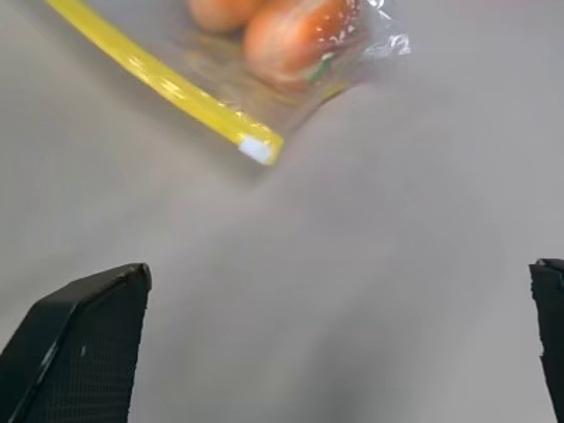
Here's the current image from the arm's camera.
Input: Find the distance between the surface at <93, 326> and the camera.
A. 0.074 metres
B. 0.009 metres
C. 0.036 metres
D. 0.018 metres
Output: A
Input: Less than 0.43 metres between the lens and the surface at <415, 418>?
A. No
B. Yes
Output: B
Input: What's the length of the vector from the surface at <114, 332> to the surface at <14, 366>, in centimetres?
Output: 2.0 centimetres
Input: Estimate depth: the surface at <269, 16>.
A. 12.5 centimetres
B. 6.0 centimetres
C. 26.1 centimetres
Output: C
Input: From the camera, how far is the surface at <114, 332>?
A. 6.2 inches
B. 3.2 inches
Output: B
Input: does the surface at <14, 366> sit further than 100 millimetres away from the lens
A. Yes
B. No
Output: B
